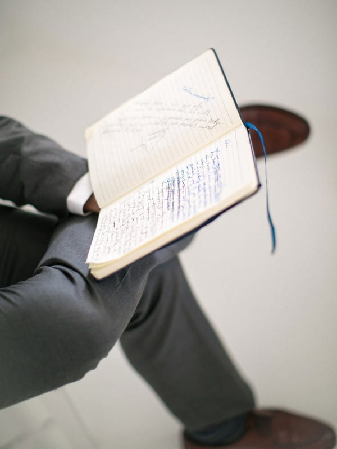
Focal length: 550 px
How much jaw opening does the brown leather shoe at pixel column 275, row 128 require? Tell me briefly.
roughly 10.2 cm
Please estimate the real-world length of the open notebook at pixel column 166, row 164, taking its longest visible dimension. Tell me briefly.
It's about 27.0 cm long.
Tell me the distance from the viewpoint to the brown leather shoe at pixel column 275, row 128. Tell me briefly.
I'd say 109.0 cm.
how long is the notebook page at pixel column 174, row 197
Tell me briefly.
My estimate is 20.3 cm.
